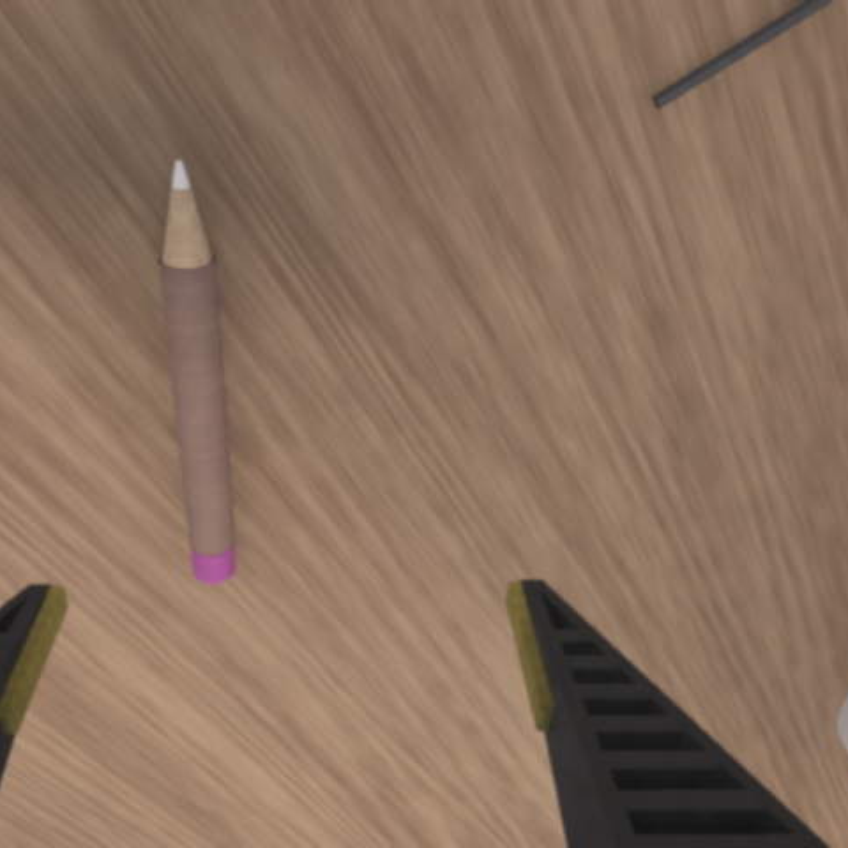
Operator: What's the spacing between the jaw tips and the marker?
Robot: The Euclidean distance from the gripper fingertips to the marker is 4.2in.
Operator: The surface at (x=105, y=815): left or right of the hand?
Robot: Measured against the claw, the surface at (x=105, y=815) lies left.
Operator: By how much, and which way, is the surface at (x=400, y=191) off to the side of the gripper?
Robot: Seen from the wrist camera, the surface at (x=400, y=191) is offset from the fingertips by 0.9in to the right.
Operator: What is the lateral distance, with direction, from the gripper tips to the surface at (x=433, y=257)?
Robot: Lining my fingers up with the surface at (x=433, y=257) takes a sideways move of 1.3in to the right.
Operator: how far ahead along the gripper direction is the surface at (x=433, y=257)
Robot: The gripper's remaining advance to be level with the surface at (x=433, y=257) is 4.6in.
